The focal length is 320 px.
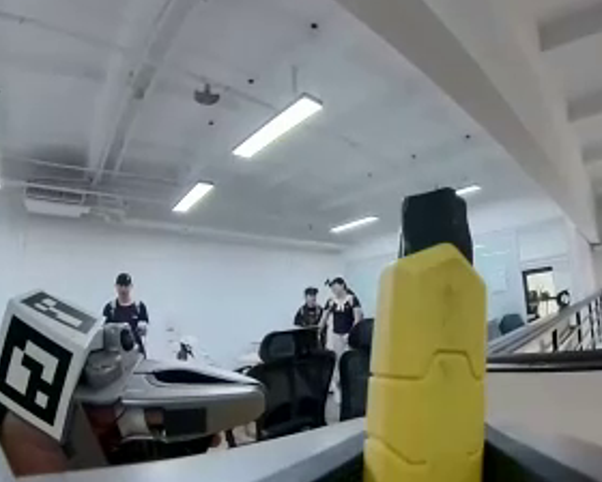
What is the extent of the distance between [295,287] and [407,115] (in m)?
4.072

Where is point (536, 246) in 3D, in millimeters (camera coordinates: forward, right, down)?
(4875, 4229, 41)

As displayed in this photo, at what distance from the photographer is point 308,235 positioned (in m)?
6.888

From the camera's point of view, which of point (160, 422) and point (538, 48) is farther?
point (538, 48)

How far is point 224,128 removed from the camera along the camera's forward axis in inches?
178.46

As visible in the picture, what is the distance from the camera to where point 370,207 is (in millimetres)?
6535

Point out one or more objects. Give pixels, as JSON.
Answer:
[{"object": "knife", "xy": [424, 457]}]

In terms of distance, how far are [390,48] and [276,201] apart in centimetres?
412.3

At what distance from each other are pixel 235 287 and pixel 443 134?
4519 mm

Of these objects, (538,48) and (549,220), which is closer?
(538,48)

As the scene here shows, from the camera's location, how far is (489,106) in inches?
54.01

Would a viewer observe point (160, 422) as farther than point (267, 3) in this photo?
No

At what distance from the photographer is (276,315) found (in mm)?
6543

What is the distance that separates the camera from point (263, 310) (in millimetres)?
6471

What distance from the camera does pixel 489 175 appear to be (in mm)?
5052

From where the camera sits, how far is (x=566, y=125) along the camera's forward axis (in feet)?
10.890

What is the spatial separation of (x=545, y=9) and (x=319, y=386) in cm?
367.4

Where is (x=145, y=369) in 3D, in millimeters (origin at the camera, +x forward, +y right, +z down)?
(259, -128, 95)
